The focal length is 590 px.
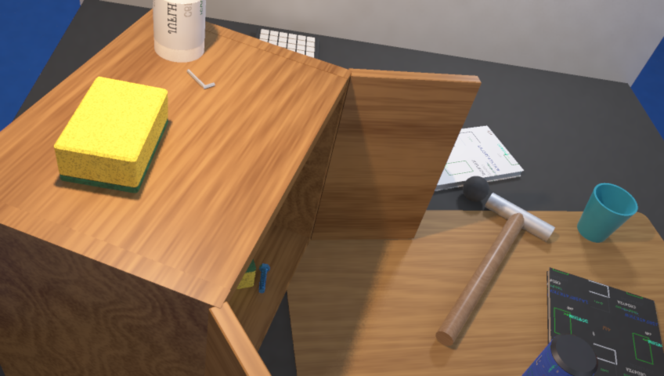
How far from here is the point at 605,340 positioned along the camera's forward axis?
814mm

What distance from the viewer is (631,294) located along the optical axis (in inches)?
34.77

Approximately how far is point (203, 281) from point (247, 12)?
2.998ft

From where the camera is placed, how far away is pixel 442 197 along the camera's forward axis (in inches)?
38.43

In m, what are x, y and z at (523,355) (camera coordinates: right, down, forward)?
(0.255, 0.223, 0.785)

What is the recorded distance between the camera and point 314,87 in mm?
625

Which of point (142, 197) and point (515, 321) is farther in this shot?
point (515, 321)

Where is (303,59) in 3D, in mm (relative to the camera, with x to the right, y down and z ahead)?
(-32, -144, 658)

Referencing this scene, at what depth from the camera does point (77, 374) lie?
1.881 feet

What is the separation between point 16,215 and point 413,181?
0.499m

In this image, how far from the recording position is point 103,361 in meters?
0.534

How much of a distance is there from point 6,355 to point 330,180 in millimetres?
412

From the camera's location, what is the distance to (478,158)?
3.425ft

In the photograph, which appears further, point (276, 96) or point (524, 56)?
point (524, 56)

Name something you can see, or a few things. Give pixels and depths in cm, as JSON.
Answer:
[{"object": "sponge", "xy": [113, 135], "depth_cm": 46.4}, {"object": "ball", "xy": [475, 188], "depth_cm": 95.4}, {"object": "cup", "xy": [602, 218], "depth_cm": 92.1}, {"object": "hammer", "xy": [490, 263], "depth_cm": 85.5}]

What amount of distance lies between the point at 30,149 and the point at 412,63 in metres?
0.903

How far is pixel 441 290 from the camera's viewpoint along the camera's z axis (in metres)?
0.837

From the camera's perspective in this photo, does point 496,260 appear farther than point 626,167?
No
